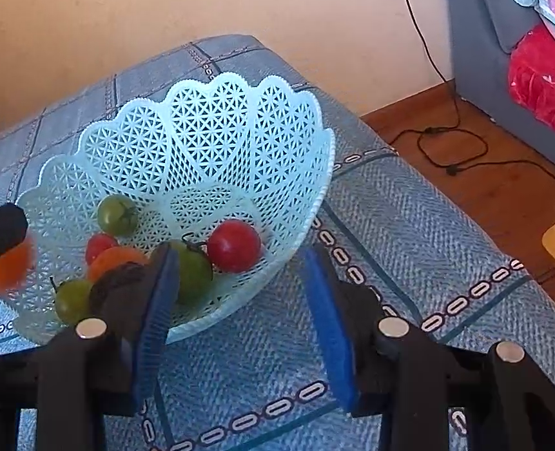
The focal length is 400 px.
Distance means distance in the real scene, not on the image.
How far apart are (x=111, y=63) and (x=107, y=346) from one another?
44.87 inches

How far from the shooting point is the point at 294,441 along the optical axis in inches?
5.83

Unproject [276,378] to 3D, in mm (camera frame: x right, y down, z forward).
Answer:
(1, 70, 170)

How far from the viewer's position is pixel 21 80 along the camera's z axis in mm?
932

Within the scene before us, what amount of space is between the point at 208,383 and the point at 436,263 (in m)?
0.125

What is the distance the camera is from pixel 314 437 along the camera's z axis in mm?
148

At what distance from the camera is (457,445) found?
13.0cm

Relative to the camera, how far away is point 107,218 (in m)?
0.245

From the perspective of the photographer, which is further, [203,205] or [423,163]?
[423,163]

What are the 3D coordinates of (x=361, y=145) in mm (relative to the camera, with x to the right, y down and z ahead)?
(61, -55, 276)

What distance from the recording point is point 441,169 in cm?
125.0

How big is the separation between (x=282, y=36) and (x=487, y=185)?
32.07 inches

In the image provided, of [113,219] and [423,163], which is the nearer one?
[113,219]

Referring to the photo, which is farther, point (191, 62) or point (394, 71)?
point (394, 71)

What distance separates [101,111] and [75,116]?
5.3 cm

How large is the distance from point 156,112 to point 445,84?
1.469 m

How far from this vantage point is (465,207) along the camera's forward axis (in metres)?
1.119

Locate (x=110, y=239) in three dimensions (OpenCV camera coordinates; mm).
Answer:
(-104, 11, 234)

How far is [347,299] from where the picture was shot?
0.097 metres

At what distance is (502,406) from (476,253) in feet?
0.470

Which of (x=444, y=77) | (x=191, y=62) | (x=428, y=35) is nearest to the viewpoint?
(x=191, y=62)

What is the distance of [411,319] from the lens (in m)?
0.175

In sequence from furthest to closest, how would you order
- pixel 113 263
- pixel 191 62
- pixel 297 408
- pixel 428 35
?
pixel 428 35, pixel 191 62, pixel 113 263, pixel 297 408
